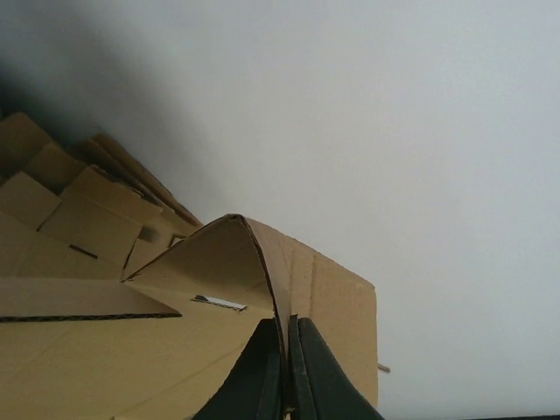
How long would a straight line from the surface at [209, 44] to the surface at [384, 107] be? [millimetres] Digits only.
167

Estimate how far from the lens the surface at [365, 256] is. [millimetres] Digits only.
454

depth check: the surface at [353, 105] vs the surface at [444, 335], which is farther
surface at [444, 335]

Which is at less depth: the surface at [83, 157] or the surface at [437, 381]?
surface at [83, 157]

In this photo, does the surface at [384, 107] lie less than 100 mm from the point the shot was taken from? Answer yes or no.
No.

